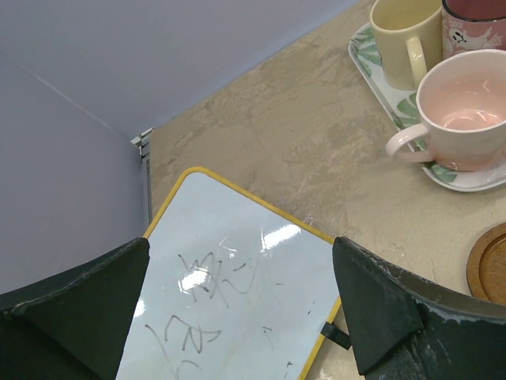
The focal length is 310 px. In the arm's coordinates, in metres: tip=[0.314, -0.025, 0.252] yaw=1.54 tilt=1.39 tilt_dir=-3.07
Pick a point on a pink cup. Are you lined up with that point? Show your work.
Pink cup: pixel (473, 23)
Spot straight below the gripper: (352, 314)
Gap right in the picture: about 0.167 m
Gap up in the picture: about 0.206 m
Picture right, in the arm's axes = (cos(yaw), sin(yaw)) = (cos(1.54), sin(1.54)) = (0.031, 1.000)
Picture up, in the arm's axes = (-sin(yaw), cos(yaw)) = (-1.000, 0.031)
Move = gap right * picture right + gap up * picture up = 0.167 * (0.031, 1.000) + 0.206 * (-1.000, 0.031) = (-0.201, 0.173) m
Target = tip + move = (0.314, -0.025) + (-0.201, 0.173) = (0.113, 0.148) m
Distance to move = sqrt((-0.201)^2 + 0.173^2) = 0.265 m
Lined up (within 0.02 m)? 0.265 >= 0.02, so no
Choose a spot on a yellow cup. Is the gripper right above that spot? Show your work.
Yellow cup: pixel (408, 39)
Spot straight below the gripper: (352, 314)
Gap right in the picture: about 0.124 m
Gap up in the picture: about 0.254 m
Picture right, in the arm's axes = (cos(yaw), sin(yaw)) = (cos(1.54), sin(1.54)) = (0.031, 1.000)
Picture up, in the arm's axes = (-sin(yaw), cos(yaw)) = (-1.000, 0.031)
Move = gap right * picture right + gap up * picture up = 0.124 * (0.031, 1.000) + 0.254 * (-1.000, 0.031) = (-0.250, 0.132) m
Target = tip + move = (0.314, -0.025) + (-0.250, 0.132) = (0.064, 0.107) m
Distance to move = sqrt((-0.250)^2 + 0.132^2) = 0.283 m
Lined up (within 0.02 m)? 0.283 >= 0.02, so no
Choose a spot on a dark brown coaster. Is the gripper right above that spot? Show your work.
Dark brown coaster: pixel (485, 271)
Spot straight below the gripper: (352, 314)
Gap right in the picture: about 0.128 m
Gap up in the picture: about 0.026 m
Picture right, in the arm's axes = (cos(yaw), sin(yaw)) = (cos(1.54), sin(1.54)) = (0.031, 1.000)
Picture up, in the arm's axes = (-sin(yaw), cos(yaw)) = (-1.000, 0.031)
Move = gap right * picture right + gap up * picture up = 0.128 * (0.031, 1.000) + 0.026 * (-1.000, 0.031) = (-0.022, 0.129) m
Target = tip + move = (0.314, -0.025) + (-0.022, 0.129) = (0.292, 0.104) m
Distance to move = sqrt((-0.022)^2 + 0.129^2) = 0.131 m
Lined up (within 0.02 m)? 0.131 >= 0.02, so no
